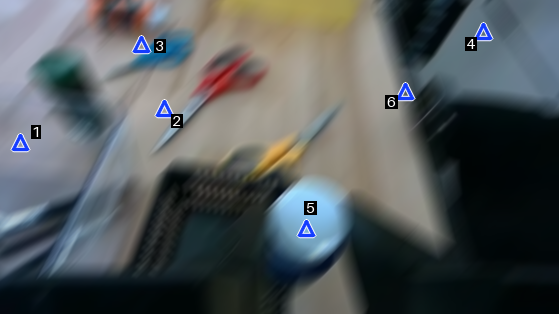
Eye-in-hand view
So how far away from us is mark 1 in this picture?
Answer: 29.5 cm
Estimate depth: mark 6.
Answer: 42.3 cm
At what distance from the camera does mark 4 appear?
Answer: 237.9 cm
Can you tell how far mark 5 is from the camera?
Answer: 9.2 cm
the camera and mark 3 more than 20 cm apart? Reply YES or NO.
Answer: YES
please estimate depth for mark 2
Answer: 34.5 cm
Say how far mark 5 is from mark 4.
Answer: 306.1 cm
